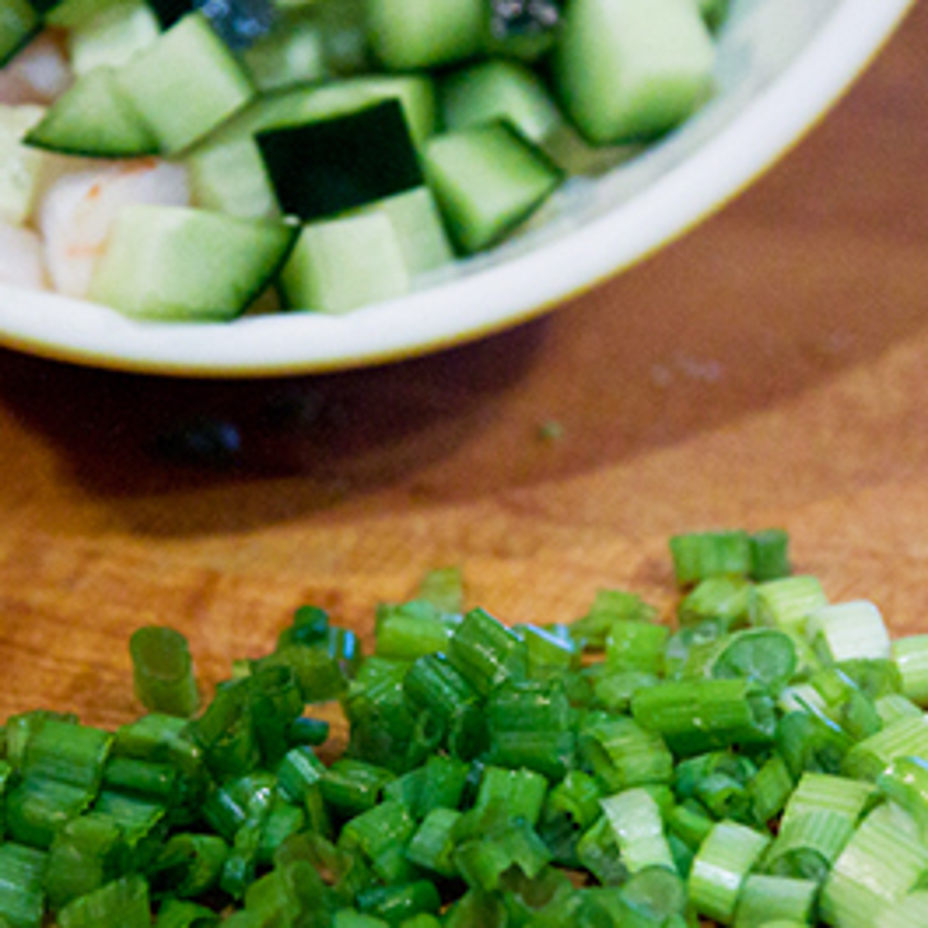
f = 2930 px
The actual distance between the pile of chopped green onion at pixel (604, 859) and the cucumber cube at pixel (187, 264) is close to 91 mm.
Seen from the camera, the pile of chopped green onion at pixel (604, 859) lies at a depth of 325 mm.
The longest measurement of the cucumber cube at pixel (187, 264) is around 24 mm.
